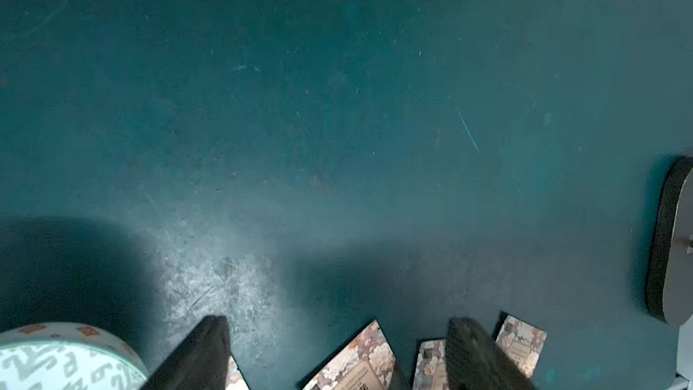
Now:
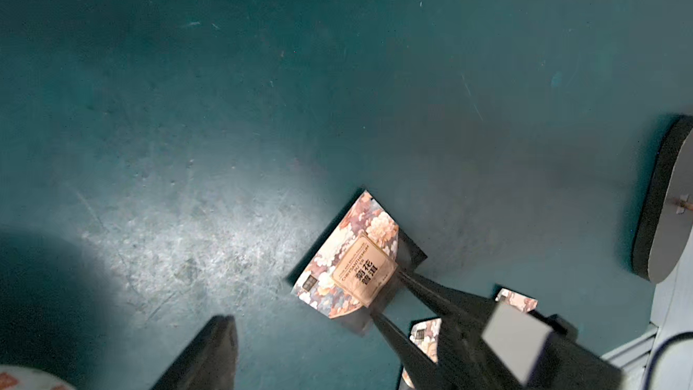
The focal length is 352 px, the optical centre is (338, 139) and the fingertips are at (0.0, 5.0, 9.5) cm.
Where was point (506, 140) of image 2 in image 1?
[503, 172]
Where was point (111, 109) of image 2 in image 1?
[176, 129]
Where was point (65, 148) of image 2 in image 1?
[142, 159]
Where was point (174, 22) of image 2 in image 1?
[227, 66]
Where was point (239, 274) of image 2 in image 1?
[265, 275]
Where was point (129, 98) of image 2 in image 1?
[190, 121]
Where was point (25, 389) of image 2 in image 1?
[104, 338]
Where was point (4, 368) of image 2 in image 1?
[88, 325]
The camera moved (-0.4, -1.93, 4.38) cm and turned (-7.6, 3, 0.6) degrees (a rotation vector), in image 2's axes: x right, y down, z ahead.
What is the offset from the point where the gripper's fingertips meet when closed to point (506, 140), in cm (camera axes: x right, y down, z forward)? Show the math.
In image 1: (503, 172)
Lens distortion: small
Corrected for the turn = (503, 172) rotated by (7.6, -3, -0.6) degrees = (481, 123)
Shift in x = 481 - 506 = -25 px
Pixels from centre = 481 - 338 = 143 px
Depth = (focal length × move right - pixels from centre × move ahead) / shift = (352 × (-0.4) - 143 × 4.38) / (-25) = (-140.8 - 626.34) / (-25) = -767.14 / (-25) = 30.7 cm
Right of the camera = (x - centre x) × depth / focal length = (506 - 338) × 30.7 / 352 = 14.7 cm
Down from the camera = (y - centre y) × depth / focal length = (140 - 139) × 30.7 / 352 = 0.1 cm
From the fingertips = (right, down, depth) - fingertips = (14.7, 0.1, 30.7) - (0.0, 5.0, 9.5) = (14.7, -4.9, 21.2) cm
Would closing now pinch that exact spot? no
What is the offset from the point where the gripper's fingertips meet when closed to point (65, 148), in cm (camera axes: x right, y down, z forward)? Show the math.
In image 1: (142, 159)
Lens distortion: small
Corrected for the turn = (142, 159) rotated by (7.6, -3, -0.6) degrees = (117, 114)
Shift in x = 117 - 65 = 52 px
Pixels from centre = 117 - 338 = -221 px
Depth = (focal length × move right - pixels from centre × move ahead) / shift = (352 × (-0.4) - (-221) × 4.38) / 52 = (-140.8 - (-967.98)) / 52 = 827.18 / 52 = 15.9 cm
Right of the camera = (x - centre x) × depth / focal length = (65 - 338) × 15.9 / 352 = -12.3 cm
Down from the camera = (y - centre y) × depth / focal length = (148 - 139) × 15.9 / 352 = 0.4 cm
From the fingertips = (right, down, depth) - fingertips = (-12.3, 0.4, 15.9) - (0.0, 5.0, 9.5) = (-12.3, -4.6, 6.4) cm
Would closing now pinch that exact spot? no
